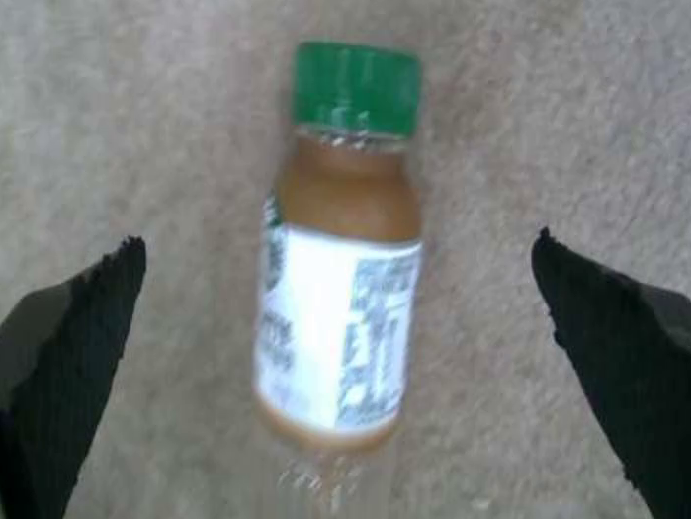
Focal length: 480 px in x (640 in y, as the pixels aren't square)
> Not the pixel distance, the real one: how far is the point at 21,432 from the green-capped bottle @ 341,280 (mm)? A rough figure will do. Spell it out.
eighty-six millimetres
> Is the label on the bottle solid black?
No, the bottle's label is mostly white.
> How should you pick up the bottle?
Grip it gently around its middle.
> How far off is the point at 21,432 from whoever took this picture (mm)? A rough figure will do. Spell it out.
sixty-nine millimetres
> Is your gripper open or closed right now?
It is open.
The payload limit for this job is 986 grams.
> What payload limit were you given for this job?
The payload limit for this job is 986 grams.
